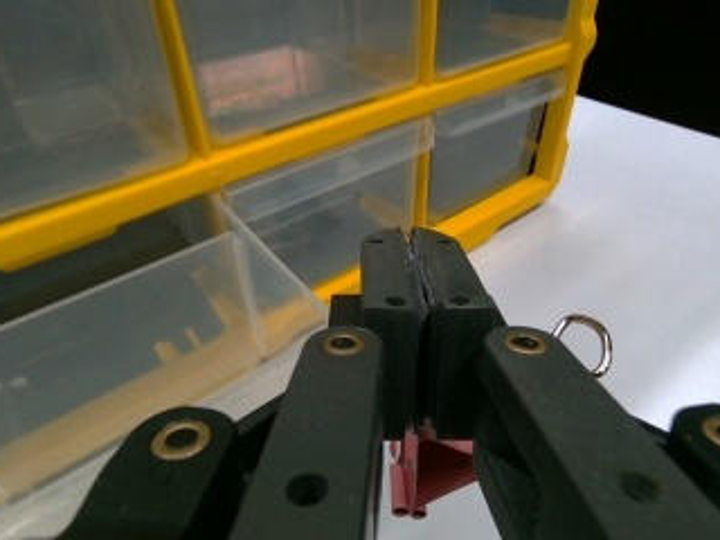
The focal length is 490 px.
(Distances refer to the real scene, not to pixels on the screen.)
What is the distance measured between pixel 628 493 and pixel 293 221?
206 mm

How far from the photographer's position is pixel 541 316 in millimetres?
288

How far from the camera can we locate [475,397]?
0.085m

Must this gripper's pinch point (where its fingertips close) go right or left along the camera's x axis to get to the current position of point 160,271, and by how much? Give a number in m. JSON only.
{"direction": "left", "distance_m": 0.085}

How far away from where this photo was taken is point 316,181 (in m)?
0.224

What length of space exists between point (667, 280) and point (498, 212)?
0.116m

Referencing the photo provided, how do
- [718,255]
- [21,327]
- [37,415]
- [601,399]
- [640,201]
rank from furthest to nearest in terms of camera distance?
[640,201] → [718,255] → [37,415] → [21,327] → [601,399]

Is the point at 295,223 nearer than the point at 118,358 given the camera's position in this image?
No

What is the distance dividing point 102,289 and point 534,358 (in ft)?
0.489

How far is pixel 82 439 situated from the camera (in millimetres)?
200

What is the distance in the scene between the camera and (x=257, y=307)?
21.6 cm

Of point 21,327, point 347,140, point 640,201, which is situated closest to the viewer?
point 21,327

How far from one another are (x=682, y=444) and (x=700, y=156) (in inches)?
18.84

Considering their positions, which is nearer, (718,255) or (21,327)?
(21,327)

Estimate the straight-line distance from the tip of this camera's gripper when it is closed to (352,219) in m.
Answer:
0.160

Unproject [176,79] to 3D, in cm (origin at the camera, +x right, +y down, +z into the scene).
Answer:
(-6.5, -6.8, 17.5)

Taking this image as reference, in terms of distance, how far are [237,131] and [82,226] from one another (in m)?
0.068

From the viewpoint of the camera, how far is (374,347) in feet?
0.244

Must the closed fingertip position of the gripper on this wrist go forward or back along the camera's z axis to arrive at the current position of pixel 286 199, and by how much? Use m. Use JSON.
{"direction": "forward", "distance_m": 0.107}

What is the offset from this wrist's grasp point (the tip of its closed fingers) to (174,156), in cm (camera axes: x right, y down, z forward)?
(-8.4, -4.6, 7.8)

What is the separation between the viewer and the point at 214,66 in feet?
0.597

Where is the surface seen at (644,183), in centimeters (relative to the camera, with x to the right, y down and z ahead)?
(23.8, -7.2, 40.0)

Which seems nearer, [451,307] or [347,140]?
[451,307]

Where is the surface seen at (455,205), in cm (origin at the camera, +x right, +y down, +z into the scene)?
(6.4, -4.2, 32.2)

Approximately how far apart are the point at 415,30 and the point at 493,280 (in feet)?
0.520

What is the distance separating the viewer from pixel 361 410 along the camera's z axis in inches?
2.42

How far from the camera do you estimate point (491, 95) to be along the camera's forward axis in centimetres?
27.8
